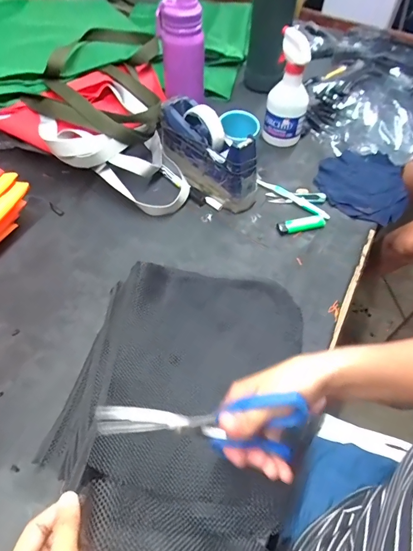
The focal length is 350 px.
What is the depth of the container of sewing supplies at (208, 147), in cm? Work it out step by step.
Edge pixels: (161, 119), (256, 186)
Actual size ≈ 20.4 cm
Apparent size = √((256 − 161)² + (186 − 119)²) = 116 px
Depth = focal length × actual size ÷ apparent size = 350 × 20.4 ÷ 116 = 61.6 cm
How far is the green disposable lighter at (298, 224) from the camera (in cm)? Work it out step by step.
Edge pixels: (277, 229), (325, 220)
Actual size ≈ 8.4 cm
Apparent size = √((325 − 277)² + (229 − 220)²) = 49 px
Depth = focal length × actual size ÷ apparent size = 350 × 8.4 ÷ 49 = 60.0 cm
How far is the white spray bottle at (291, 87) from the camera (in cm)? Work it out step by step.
Edge pixels: (302, 32), (278, 147)
Actual size ≈ 22.5 cm
Apparent size = √((302 − 278)² + (147 − 32)²) = 117 px
Depth = focal length × actual size ÷ apparent size = 350 × 22.5 ÷ 117 = 67.3 cm
